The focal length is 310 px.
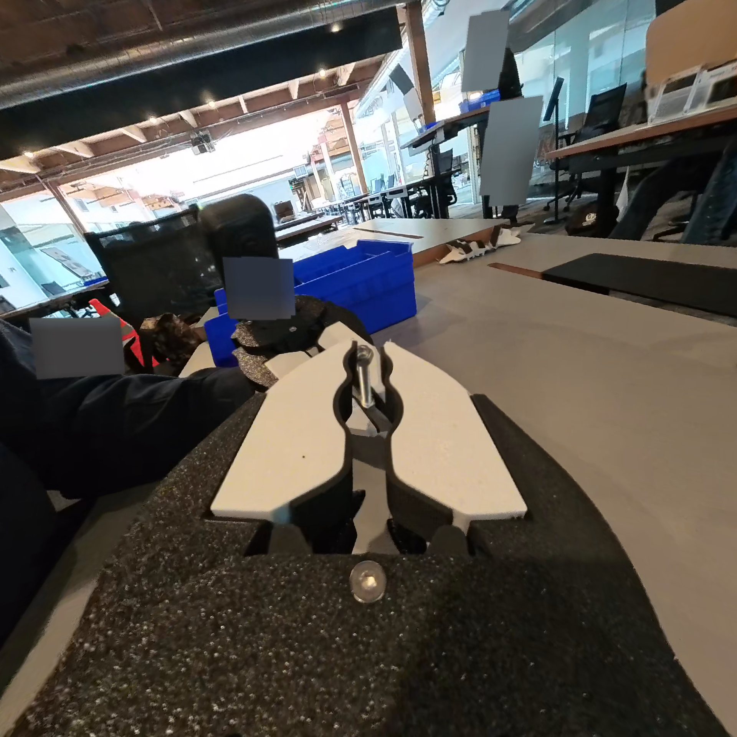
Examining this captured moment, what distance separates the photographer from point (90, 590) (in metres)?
0.21

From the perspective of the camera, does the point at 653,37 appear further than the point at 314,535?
Yes

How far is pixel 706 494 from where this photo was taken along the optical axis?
0.16m

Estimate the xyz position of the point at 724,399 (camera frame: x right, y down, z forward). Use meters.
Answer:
(0.237, 0.021, 0.206)

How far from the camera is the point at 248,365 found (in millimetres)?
217

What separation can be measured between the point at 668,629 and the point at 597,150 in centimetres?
227.0

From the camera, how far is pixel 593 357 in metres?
0.28

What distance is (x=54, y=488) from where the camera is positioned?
0.28 m

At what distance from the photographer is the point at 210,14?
335.3 cm

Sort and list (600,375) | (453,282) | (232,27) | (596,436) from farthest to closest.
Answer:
(232,27) > (453,282) > (600,375) > (596,436)

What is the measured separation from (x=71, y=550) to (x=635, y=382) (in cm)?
46.5

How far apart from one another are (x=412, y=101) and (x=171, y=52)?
2739mm

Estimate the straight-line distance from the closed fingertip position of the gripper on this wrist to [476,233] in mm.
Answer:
690

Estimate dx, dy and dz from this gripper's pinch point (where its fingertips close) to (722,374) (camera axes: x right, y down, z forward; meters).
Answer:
(0.256, 0.015, 0.080)

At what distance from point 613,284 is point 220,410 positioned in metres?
0.47

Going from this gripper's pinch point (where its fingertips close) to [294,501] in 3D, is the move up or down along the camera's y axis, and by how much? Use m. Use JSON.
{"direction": "down", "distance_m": 0.038}

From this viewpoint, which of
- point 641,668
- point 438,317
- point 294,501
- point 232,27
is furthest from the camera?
point 232,27

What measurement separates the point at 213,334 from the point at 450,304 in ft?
1.08

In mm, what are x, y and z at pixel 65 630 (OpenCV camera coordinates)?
(-189, 163, 192)

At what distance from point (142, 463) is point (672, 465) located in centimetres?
39.7

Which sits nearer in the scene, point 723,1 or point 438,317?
point 438,317

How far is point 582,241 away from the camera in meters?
0.55

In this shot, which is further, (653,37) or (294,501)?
(653,37)

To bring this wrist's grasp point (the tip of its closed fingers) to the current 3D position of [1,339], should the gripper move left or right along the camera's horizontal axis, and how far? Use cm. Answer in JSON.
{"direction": "left", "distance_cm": 31.2}

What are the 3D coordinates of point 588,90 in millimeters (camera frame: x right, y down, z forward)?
(2638, -3337, 3706)

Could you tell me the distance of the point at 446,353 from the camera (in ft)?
1.16

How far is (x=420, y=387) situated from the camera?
9.7 centimetres
